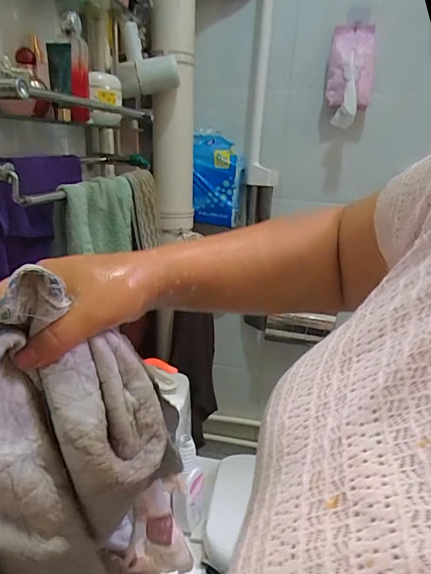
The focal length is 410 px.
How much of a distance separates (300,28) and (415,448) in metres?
1.188

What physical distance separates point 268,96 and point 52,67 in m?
0.614

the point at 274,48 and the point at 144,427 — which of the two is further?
the point at 274,48

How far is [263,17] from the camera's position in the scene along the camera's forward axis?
1.035m

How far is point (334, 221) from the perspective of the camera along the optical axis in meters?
0.375

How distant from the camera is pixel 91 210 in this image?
689 mm

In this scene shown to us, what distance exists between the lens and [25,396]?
0.271 meters

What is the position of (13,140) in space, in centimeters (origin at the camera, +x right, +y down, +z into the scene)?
(-32.2, -23.3, 65.4)

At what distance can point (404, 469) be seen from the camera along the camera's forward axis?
15.6cm

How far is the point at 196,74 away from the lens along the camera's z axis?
1092 millimetres

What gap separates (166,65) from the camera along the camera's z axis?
1.024 metres

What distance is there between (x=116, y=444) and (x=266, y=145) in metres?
1.001

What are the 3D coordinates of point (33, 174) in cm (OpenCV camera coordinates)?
(-31.9, -19.7, 71.9)

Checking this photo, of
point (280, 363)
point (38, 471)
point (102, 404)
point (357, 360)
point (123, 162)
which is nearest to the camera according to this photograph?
point (357, 360)

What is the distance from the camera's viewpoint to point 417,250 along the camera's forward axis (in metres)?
0.245

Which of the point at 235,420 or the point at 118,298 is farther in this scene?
the point at 235,420

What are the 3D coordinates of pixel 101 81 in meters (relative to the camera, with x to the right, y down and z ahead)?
(-0.219, -0.394, 0.788)

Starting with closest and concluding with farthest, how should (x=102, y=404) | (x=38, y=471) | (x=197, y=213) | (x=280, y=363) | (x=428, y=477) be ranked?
(x=428, y=477)
(x=38, y=471)
(x=102, y=404)
(x=197, y=213)
(x=280, y=363)

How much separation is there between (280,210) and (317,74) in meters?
0.394

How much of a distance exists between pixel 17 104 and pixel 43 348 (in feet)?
1.230

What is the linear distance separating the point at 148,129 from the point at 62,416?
2.884 feet

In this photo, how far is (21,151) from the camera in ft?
2.355

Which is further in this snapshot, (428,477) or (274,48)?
(274,48)
